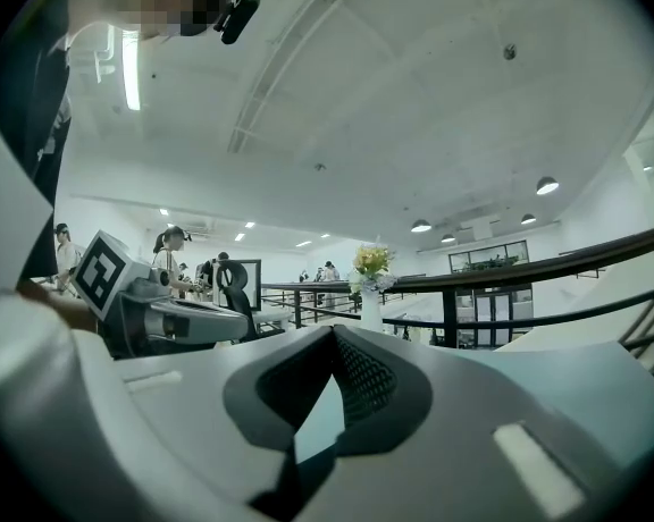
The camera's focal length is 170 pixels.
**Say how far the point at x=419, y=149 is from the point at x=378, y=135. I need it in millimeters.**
Approximately 947 millimeters.

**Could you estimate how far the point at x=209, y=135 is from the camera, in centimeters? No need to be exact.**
Approximately 221 centimeters.

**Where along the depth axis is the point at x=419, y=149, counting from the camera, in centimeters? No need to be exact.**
Approximately 274 centimeters.

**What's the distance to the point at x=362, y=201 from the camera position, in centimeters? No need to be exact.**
Approximately 436 centimeters.

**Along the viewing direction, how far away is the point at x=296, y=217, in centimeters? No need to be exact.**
Approximately 341 centimeters.

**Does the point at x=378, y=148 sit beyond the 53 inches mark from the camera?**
Yep.

